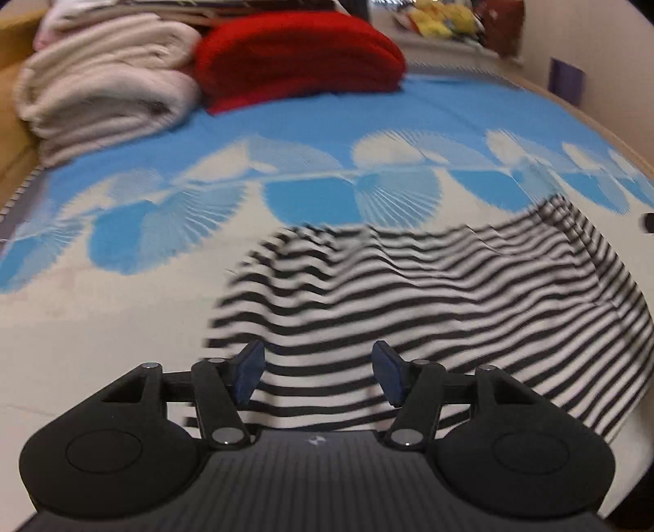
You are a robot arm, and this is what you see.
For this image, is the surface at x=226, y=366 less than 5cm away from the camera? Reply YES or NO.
NO.

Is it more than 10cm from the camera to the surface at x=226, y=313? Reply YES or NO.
YES.

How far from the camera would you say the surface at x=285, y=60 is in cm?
62.3cm.

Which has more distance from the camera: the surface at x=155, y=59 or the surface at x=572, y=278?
The surface at x=155, y=59.

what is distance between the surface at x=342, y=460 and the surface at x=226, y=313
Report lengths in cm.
17.8cm.

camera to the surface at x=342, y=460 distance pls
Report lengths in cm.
5.3cm.

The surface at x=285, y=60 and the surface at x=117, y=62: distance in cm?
45.7cm.

